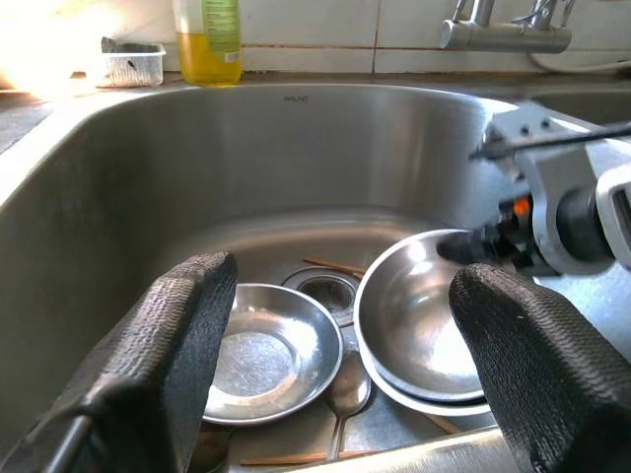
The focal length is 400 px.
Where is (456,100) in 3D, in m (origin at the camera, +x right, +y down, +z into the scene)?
(0.163, -0.162, 0.476)

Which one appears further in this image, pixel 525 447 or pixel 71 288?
pixel 71 288

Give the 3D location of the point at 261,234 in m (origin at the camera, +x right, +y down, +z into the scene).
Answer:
(-0.078, -0.002, 0.538)

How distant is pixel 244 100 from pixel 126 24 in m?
0.158

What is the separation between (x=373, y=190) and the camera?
1.806 feet

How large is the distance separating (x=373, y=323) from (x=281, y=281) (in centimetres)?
16.5

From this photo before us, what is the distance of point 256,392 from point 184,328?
0.305 meters

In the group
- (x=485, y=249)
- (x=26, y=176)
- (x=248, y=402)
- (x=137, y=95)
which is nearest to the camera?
(x=26, y=176)

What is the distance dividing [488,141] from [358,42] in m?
0.327

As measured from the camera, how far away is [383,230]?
0.556 m

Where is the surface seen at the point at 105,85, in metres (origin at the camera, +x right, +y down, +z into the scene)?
(-0.223, -0.157, 0.415)

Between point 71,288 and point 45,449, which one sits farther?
point 71,288

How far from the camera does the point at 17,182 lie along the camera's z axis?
21.5 cm

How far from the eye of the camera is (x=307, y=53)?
518 mm

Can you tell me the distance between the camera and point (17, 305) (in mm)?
179

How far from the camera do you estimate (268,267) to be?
0.502 m

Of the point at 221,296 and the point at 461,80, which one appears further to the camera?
the point at 461,80

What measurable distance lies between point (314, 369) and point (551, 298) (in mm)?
311

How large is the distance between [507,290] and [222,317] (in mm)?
61

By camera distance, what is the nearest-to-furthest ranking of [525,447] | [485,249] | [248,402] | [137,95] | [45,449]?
[45,449] → [525,447] → [485,249] → [248,402] → [137,95]

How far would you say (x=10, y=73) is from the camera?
372 millimetres

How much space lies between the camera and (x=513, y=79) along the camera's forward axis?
0.563 meters

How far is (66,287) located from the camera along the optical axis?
23.5 centimetres
